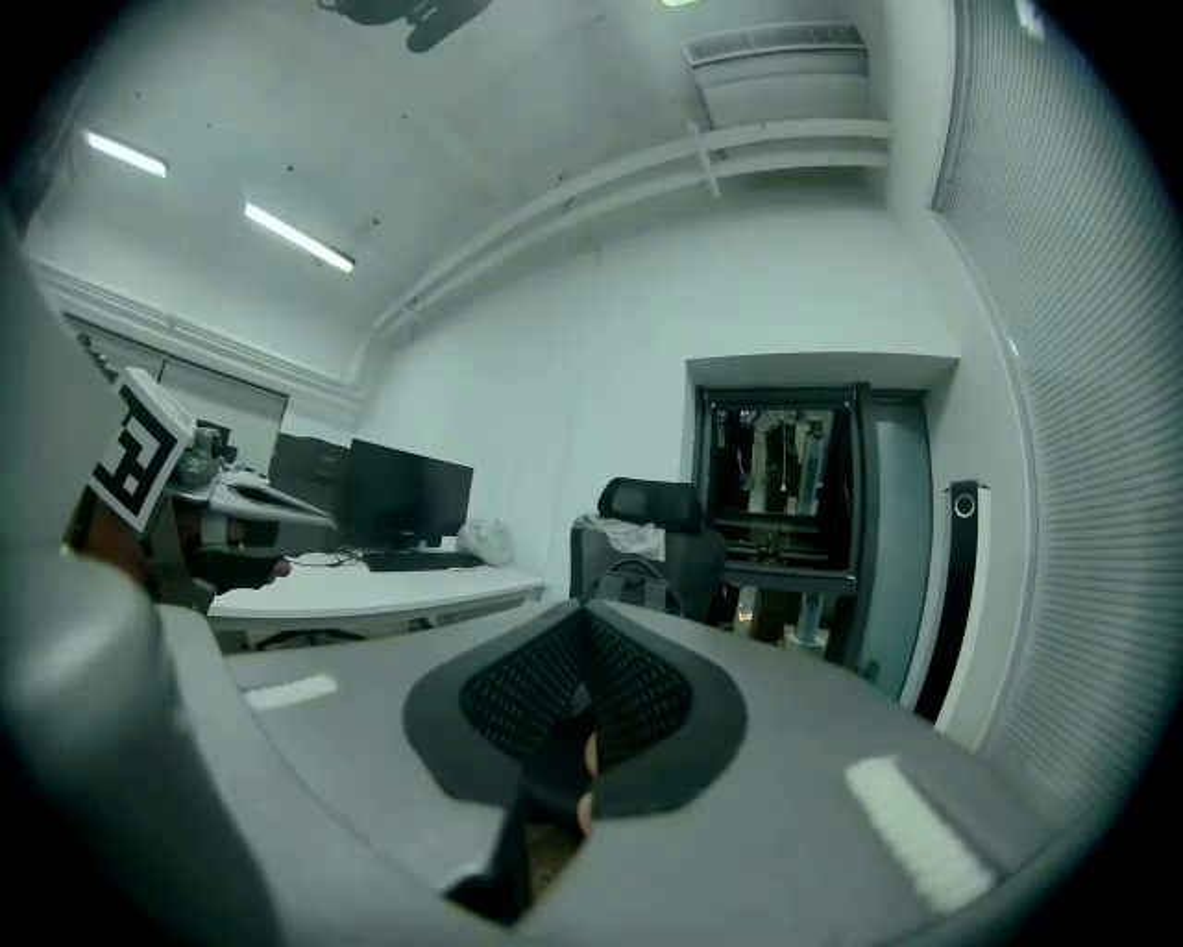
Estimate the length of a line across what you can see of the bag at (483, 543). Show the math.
True span ≈ 30.3 cm
Endpoints: (457, 543), (512, 543)
Span in pixels = 512 − 457 = 55 px
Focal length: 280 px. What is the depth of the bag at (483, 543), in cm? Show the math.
Depth = focal length × true span ÷ span in pixels = 280 × 30.3 ÷ 55 = 154.3 cm
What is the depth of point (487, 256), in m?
2.038
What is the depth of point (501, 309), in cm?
224.4
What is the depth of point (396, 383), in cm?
314.8
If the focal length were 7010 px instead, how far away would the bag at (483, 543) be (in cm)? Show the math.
Depth = focal length × true span ÷ span in pixels = 7010 × 30.3 ÷ 55 = 3861.9 cm
